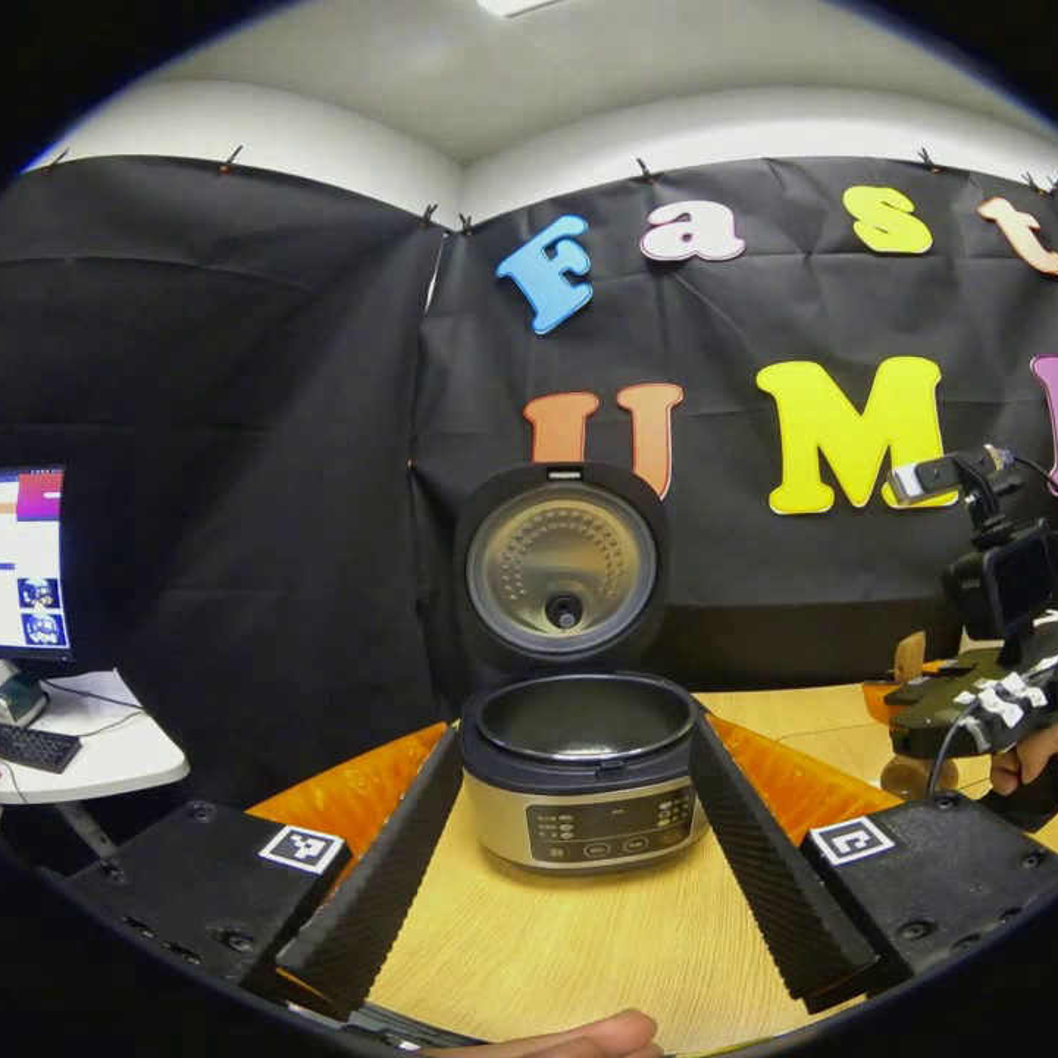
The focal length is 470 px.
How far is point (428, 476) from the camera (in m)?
0.935
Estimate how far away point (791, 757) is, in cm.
10.6
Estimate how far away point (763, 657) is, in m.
0.710
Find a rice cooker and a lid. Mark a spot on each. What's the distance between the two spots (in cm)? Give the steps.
Rice cooker: pixel (572, 725), depth ≈ 40.8 cm
Lid: pixel (565, 519), depth ≈ 44.5 cm
Difference across the image ≈ 22.2 cm
Depth difference = 44.5 − 40.8 = 3.7 cm
Total distance = √(difference across the image² + depth difference²) = √(22.2² + 3.7²) = 22.5 cm
